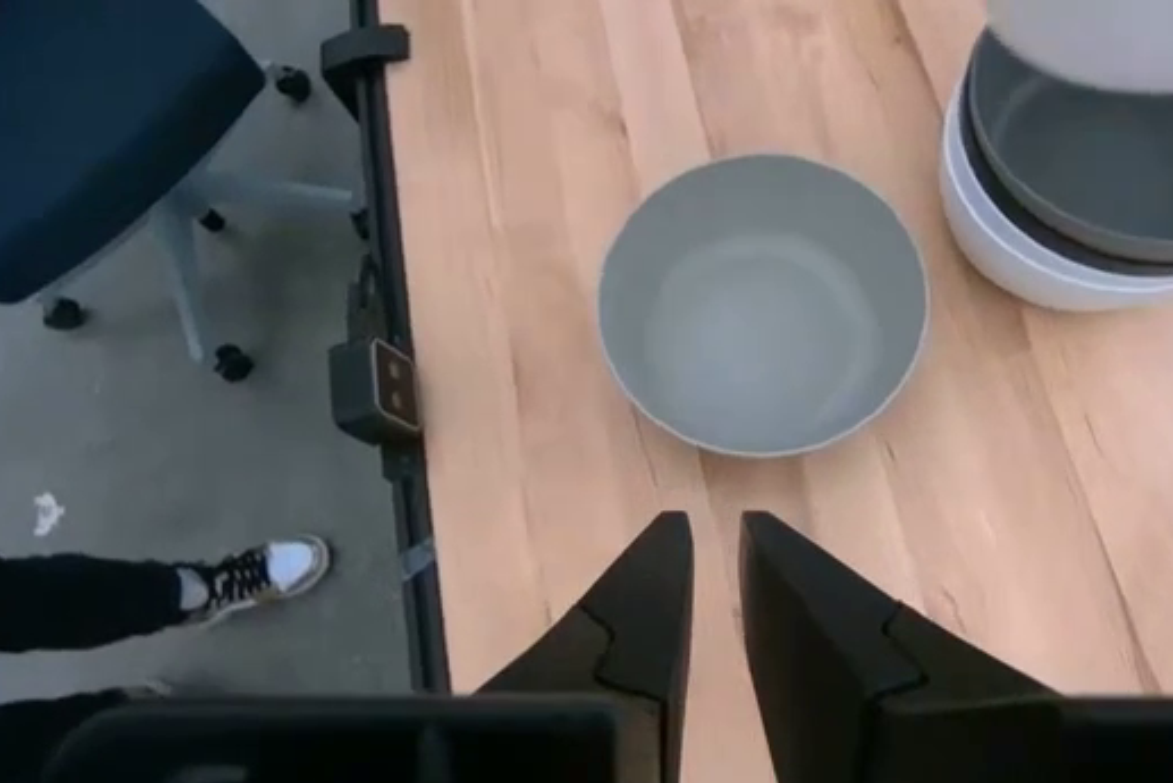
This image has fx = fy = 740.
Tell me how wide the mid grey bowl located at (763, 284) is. ~6.2 in
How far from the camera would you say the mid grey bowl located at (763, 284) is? ~16.2 in
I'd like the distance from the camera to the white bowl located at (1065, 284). ~13.0 in
